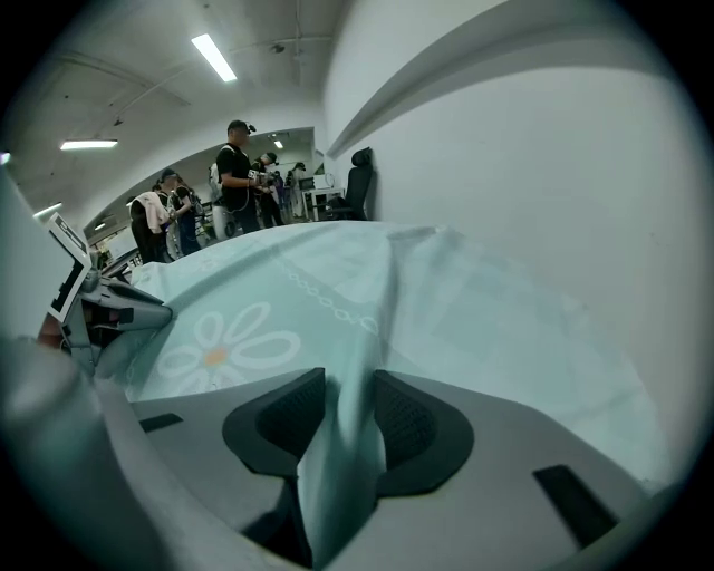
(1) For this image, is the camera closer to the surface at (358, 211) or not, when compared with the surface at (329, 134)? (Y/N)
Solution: Y.
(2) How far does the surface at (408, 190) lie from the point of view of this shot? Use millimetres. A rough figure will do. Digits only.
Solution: 986
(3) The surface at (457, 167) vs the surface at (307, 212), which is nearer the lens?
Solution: surface at (457, 167)
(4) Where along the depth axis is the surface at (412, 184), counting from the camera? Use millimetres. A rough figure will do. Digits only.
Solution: 933
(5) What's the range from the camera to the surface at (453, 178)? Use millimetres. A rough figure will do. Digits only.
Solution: 632
